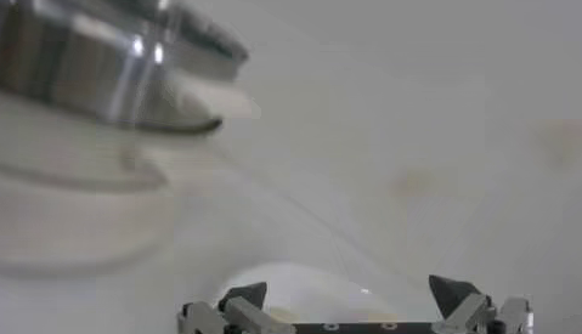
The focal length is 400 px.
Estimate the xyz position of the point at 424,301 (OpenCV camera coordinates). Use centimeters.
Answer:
(22.4, 22.5, 63.8)

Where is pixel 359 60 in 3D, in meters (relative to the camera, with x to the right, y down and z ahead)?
(0.109, -0.168, 0.635)

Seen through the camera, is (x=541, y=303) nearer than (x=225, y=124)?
Yes

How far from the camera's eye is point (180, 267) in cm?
39.1

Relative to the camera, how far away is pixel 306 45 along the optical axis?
667 mm

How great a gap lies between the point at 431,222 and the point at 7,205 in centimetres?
52.4

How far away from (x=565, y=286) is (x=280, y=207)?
1.431ft

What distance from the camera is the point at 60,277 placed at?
31.4 cm

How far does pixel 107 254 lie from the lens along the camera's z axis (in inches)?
14.04

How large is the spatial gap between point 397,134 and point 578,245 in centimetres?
30.6

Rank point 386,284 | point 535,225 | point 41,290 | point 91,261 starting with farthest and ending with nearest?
1. point 386,284
2. point 535,225
3. point 91,261
4. point 41,290

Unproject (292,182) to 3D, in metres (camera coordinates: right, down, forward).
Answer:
(0.004, 0.028, 0.689)

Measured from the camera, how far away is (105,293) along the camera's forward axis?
32.6 centimetres

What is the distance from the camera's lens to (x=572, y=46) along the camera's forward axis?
1.648 ft

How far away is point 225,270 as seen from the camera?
42.4 centimetres

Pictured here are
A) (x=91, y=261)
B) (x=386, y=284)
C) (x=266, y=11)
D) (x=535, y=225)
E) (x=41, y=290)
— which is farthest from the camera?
(x=266, y=11)

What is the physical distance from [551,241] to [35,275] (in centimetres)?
60.8

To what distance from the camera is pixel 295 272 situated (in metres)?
0.479

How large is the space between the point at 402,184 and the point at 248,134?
28.1 cm

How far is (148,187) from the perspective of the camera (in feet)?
1.492

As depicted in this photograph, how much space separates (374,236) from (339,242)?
2.45 inches

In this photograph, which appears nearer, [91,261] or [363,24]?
[91,261]

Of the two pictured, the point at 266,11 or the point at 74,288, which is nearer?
the point at 74,288
